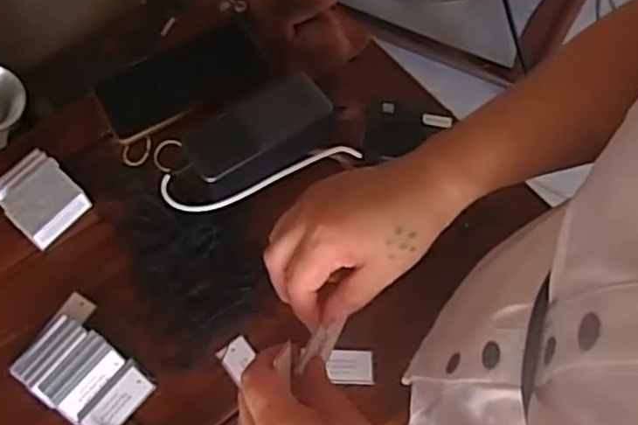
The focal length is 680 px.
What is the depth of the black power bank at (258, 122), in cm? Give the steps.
Endpoints: (194, 170), (328, 98)
Actual size ≈ 13.2 cm
Size in pixels = √((328 − 194)² + (170 − 98)²) = 152 px
Distance from the camera = focal length × actual size ÷ size in pixels = 680 × 13.2 ÷ 152 = 59.1 cm
